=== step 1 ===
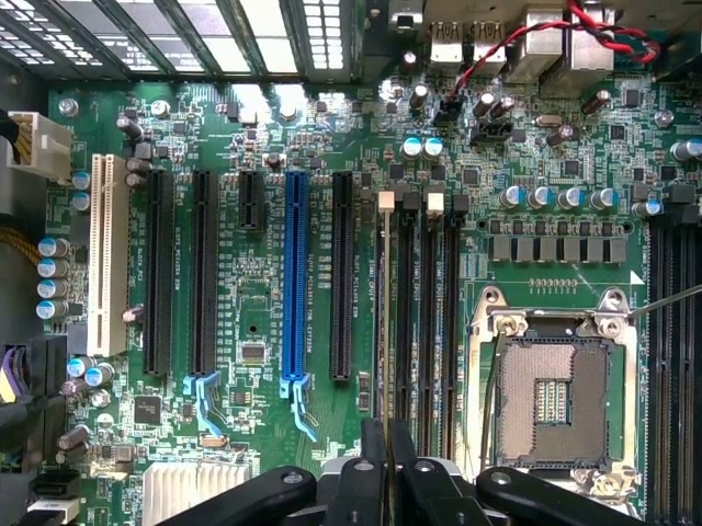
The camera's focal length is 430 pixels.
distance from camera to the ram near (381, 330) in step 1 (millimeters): 194
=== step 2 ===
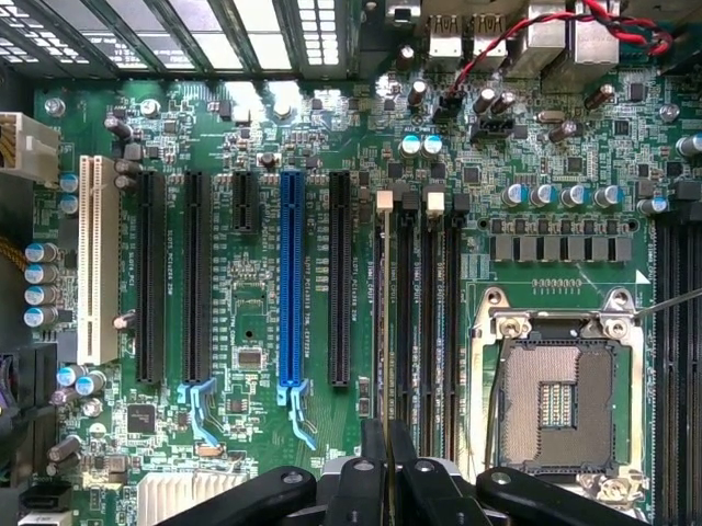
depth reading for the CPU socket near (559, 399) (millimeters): 189
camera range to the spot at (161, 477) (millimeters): 185
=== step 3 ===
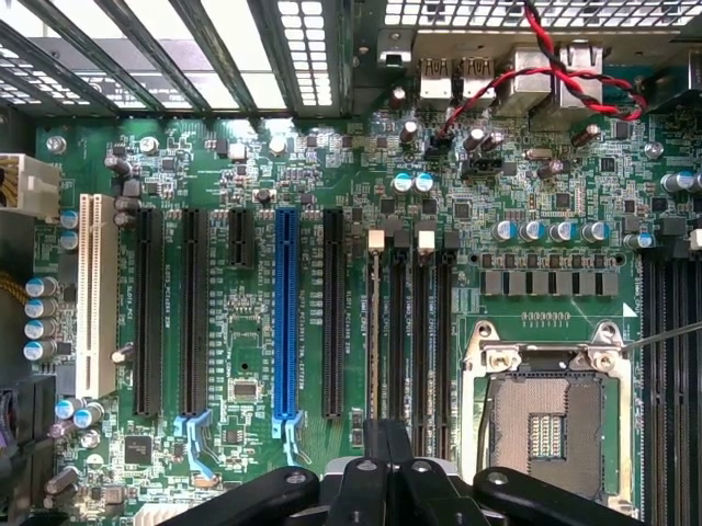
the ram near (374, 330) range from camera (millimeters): 192
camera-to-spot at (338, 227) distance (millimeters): 189
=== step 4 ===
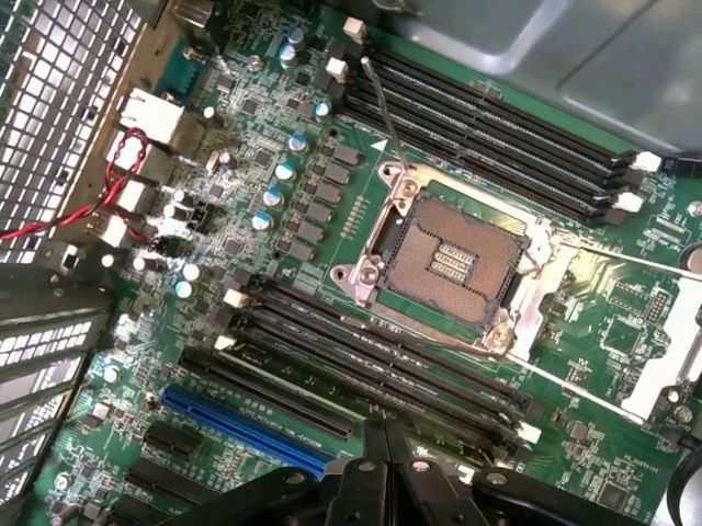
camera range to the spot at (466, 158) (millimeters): 208
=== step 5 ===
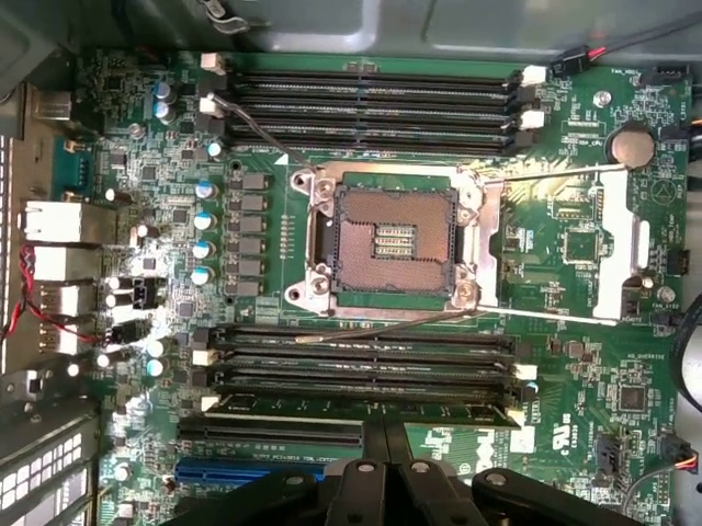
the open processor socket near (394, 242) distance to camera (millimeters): 212
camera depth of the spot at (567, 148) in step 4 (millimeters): 211
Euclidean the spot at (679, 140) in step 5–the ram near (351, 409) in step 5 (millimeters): 206
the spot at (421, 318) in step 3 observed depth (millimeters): 193
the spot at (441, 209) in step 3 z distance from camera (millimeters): 196
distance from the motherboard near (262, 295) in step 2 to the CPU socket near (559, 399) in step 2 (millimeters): 139
